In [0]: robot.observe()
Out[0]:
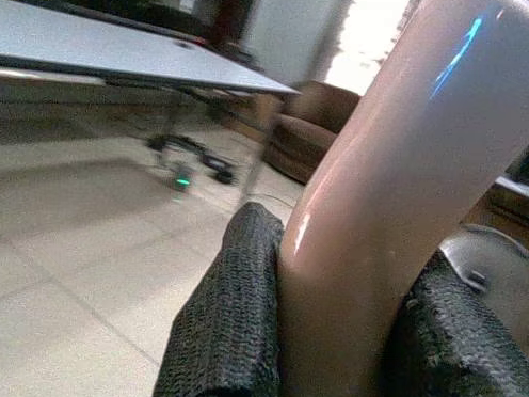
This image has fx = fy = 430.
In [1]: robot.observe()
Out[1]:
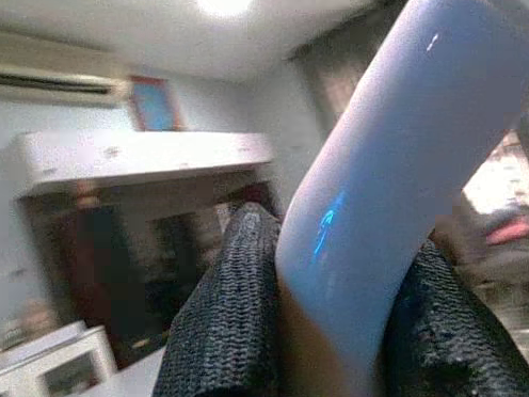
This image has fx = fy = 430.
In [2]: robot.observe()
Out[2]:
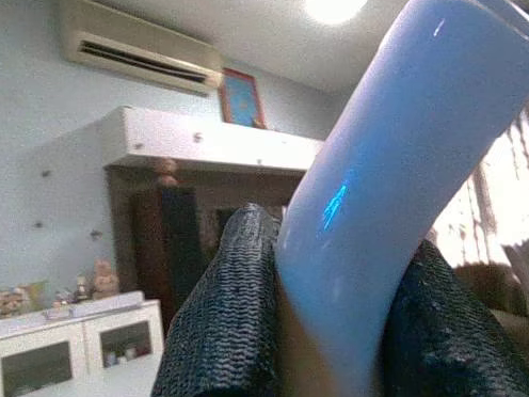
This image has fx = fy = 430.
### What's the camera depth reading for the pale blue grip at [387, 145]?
6.8 cm

